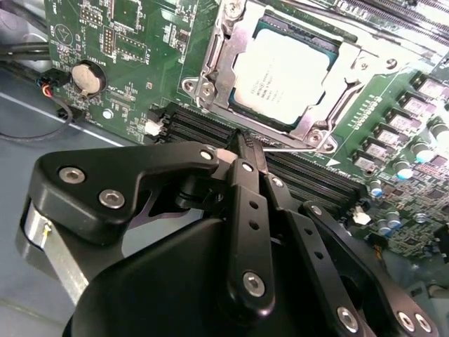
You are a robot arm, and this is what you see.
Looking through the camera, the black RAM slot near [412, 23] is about 12cm away.
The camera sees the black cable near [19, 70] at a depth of 22cm.
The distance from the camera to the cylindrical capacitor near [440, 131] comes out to 14cm.
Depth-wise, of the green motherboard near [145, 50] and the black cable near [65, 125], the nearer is the green motherboard.
